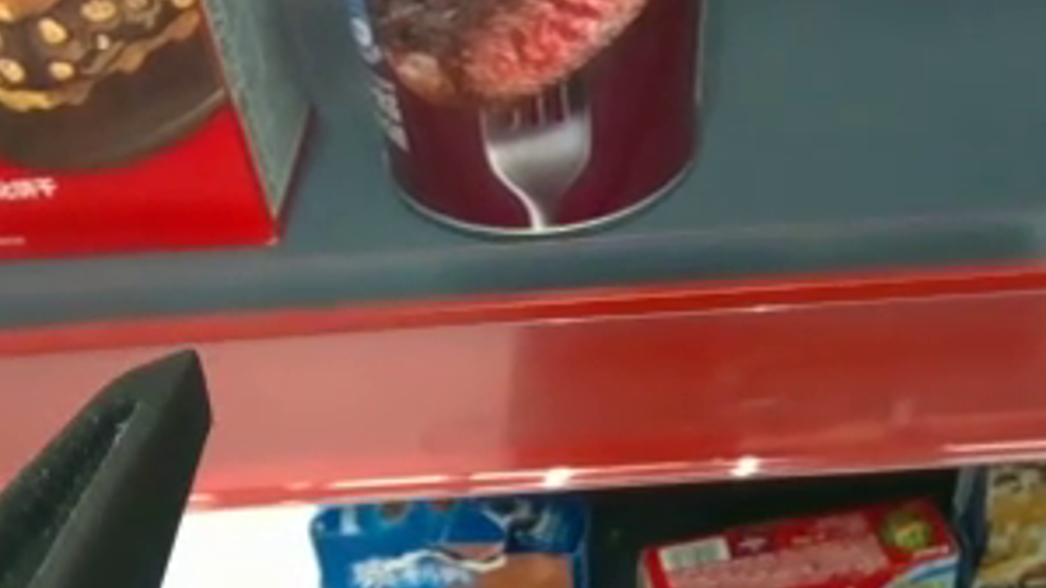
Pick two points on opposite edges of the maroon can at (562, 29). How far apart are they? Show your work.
Real size ≈ 6.1 cm
Edge pixels: (355, 29), (697, 29)
Apparent size = 697 − 355 = 342 px
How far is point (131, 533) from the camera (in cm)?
10.6
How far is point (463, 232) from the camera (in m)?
0.223
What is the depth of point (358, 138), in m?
0.243
